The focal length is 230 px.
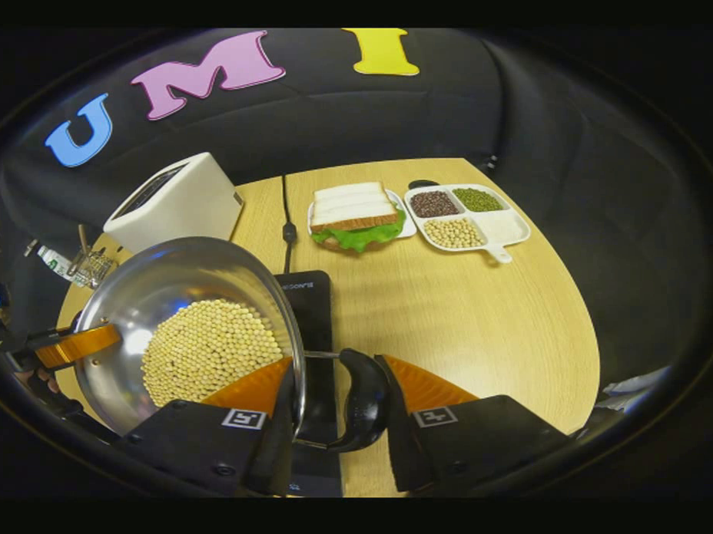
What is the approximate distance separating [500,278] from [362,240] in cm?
17.3

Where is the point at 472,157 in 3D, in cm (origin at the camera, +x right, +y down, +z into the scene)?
(35.1, -37.2, 53.8)

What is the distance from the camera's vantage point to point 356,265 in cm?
26.1

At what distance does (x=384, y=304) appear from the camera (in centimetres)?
22.6

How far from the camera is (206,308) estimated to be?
0.189 metres

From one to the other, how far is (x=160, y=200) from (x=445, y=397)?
0.307 metres

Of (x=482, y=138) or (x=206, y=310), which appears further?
(x=482, y=138)

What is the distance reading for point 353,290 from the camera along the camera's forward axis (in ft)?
0.787

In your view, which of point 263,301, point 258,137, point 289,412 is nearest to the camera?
point 289,412

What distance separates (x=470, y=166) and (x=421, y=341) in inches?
17.88

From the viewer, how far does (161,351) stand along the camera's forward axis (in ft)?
0.507

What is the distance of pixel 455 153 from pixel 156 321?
753 mm

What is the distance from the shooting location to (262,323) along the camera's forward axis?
0.179 metres

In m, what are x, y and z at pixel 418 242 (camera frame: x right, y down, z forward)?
(0.075, -0.035, 0.274)

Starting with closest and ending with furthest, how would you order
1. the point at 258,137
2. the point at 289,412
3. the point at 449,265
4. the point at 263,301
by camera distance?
the point at 289,412, the point at 263,301, the point at 449,265, the point at 258,137

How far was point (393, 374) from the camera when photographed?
0.348 ft

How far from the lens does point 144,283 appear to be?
16.0 centimetres

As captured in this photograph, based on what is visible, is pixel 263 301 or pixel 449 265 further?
pixel 449 265

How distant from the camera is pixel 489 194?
337mm

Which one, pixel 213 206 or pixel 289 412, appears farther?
pixel 213 206

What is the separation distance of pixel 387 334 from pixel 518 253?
220 millimetres

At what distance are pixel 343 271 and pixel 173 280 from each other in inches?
7.35

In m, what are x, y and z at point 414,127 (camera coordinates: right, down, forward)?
(0.153, -0.393, 0.451)
